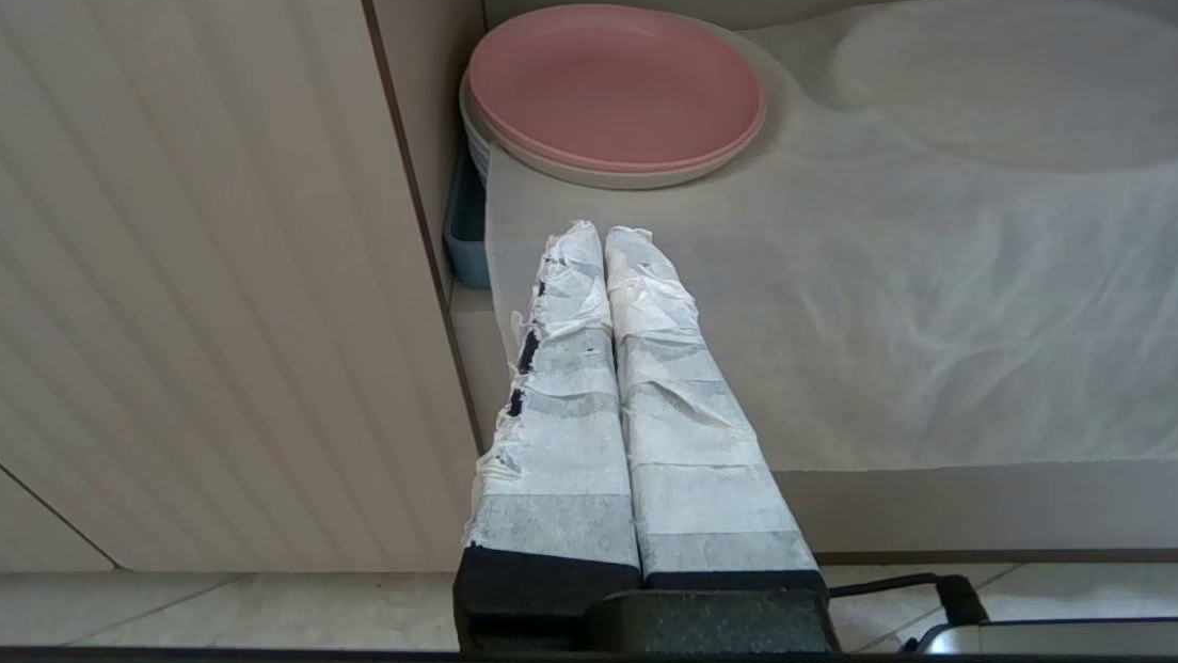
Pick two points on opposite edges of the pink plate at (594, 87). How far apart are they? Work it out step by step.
True size: about 19.2 cm
Endpoints: (470, 82), (762, 95)
Size in pixels = sqrt((762 - 470)^2 + (95 - 82)^2) = 292 px
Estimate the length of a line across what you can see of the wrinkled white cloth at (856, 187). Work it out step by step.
True size: about 36.6 cm
Endpoints: (856, 10), (856, 469)
Size in pixels = 469 - 10 = 459 px
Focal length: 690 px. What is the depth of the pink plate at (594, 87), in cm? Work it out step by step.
Depth = focal length * true size / size in pixels = 690 * 19.2 / 292 = 45.4 cm
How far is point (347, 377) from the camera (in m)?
0.448
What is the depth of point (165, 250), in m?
0.374
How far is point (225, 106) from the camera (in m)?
0.315
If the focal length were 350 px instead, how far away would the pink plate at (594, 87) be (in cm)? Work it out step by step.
Depth = focal length * true size / size in pixels = 350 * 19.2 / 292 = 23.0 cm
